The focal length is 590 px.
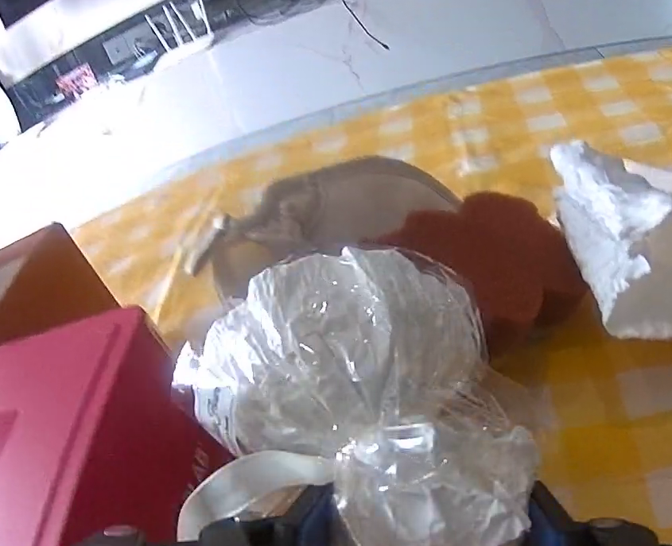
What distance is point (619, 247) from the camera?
0.21 meters

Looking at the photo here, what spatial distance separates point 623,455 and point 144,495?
18.8 cm

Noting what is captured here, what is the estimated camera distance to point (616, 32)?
4.865 ft

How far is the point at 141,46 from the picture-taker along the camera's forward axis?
6.106 feet

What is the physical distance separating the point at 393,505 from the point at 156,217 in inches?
19.38

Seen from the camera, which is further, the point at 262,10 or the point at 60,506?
the point at 262,10

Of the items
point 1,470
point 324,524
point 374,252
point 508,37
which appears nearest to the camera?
point 324,524

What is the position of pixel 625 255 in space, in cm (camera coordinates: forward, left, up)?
(20.1, -10.5, 0.9)

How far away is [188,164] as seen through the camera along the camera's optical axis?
5.892ft

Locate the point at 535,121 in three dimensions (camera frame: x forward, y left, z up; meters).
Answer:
(0.448, -0.154, 0.124)

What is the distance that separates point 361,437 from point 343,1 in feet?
5.26

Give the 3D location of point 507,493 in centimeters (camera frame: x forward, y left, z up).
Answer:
(10.7, -3.3, -4.3)

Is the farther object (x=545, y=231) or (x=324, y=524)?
(x=545, y=231)

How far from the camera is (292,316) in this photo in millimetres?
141

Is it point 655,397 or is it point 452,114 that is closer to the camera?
point 655,397

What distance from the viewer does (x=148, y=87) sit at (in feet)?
5.55

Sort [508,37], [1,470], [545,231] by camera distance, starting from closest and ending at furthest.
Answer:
1. [1,470]
2. [545,231]
3. [508,37]

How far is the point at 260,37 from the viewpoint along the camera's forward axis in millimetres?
1596

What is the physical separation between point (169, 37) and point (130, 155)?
1.325ft

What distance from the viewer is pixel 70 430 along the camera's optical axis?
17.6cm

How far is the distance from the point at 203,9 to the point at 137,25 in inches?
9.69

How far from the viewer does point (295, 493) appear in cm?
12.6

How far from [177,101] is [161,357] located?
5.426 ft
